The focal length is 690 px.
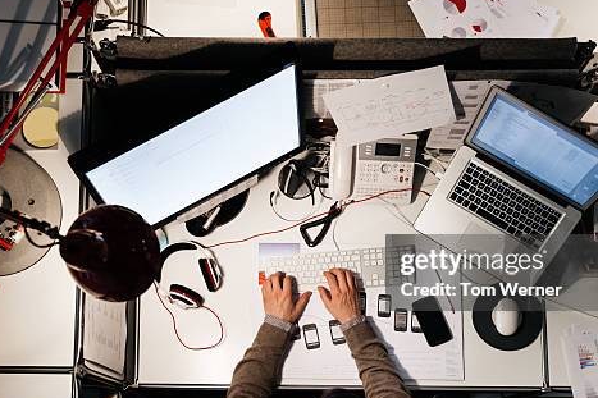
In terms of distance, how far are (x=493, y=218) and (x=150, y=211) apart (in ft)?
2.52

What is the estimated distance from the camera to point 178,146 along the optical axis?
4.29ft

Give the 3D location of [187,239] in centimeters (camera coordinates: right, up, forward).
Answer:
(-27, -10, 166)

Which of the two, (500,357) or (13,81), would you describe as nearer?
(13,81)

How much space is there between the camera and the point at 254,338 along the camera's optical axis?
161 cm

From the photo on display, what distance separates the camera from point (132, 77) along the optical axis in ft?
4.38

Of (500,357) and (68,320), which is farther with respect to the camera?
(500,357)

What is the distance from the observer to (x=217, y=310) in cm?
163

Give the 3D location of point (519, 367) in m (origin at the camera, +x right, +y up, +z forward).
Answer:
(0.51, -0.39, 1.59)

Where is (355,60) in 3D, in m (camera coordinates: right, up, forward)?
(0.11, 0.28, 1.38)

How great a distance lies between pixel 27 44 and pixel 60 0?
12 cm

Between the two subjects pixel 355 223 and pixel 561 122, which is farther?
pixel 355 223

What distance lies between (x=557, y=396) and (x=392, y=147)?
0.75 meters

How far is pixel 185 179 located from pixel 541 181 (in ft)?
2.54

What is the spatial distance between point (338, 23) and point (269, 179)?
42 cm

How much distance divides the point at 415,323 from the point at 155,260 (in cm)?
78

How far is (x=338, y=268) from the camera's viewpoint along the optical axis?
5.35 feet

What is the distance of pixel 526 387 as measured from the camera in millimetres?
1579

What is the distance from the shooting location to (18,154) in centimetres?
136

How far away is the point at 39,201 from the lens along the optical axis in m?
1.34

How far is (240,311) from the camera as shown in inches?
64.1
